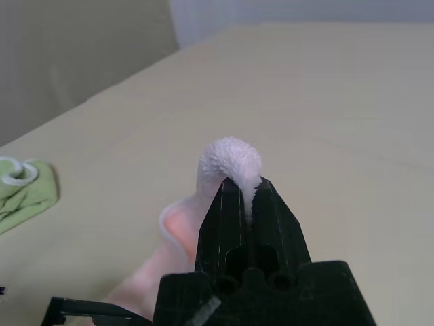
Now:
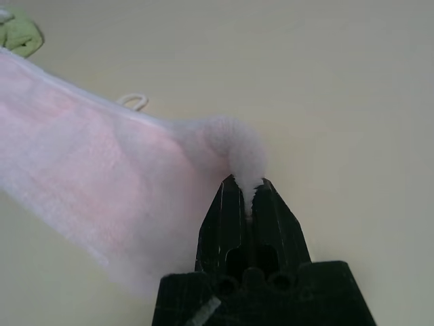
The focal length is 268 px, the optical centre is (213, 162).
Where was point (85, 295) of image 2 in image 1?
out of view
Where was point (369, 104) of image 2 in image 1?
out of view
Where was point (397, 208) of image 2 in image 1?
out of view
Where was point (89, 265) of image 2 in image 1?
out of view
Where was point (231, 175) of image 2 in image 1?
moved
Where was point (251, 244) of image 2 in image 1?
on the gripper
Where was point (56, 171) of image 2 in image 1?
out of view
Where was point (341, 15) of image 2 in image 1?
hidden
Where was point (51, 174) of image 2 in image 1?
out of view
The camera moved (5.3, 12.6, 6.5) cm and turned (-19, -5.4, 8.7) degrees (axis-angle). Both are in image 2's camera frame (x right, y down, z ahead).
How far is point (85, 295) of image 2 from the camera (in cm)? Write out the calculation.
Same point in image 1: out of view, so can't triangulate
Depth: about 15.7 cm
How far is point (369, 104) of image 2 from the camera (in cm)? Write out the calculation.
Same point in image 1: out of view, so can't triangulate
Depth: about 17.7 cm
